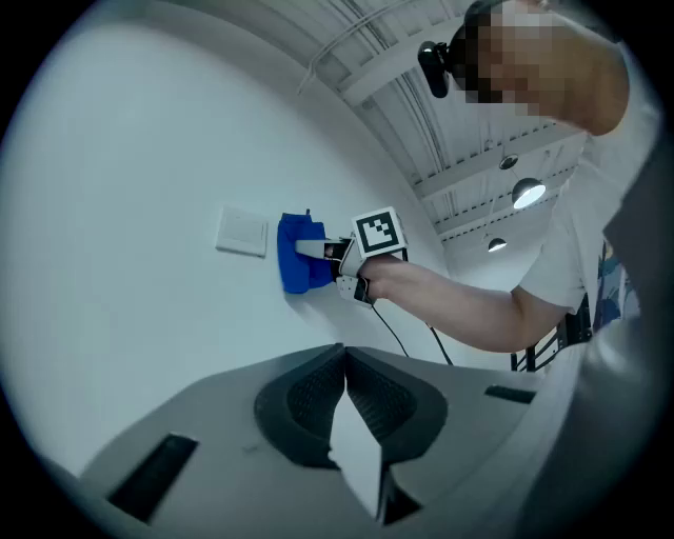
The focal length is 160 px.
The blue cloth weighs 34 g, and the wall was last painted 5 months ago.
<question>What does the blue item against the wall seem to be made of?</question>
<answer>Soft fabric.</answer>
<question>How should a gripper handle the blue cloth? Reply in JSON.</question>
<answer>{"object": "blue cloth", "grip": "gentle pinch on a fold", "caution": "wait until the person's hand lets go"}</answer>
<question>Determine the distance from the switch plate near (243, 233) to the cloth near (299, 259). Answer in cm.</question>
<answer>11.1 cm</answer>
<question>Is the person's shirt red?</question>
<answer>No, it's white.</answer>
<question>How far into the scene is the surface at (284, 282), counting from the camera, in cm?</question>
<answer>28.0 cm</answer>
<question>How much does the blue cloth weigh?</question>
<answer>34 g</answer>
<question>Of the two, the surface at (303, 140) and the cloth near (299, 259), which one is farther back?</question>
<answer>The surface at (303, 140)</answer>
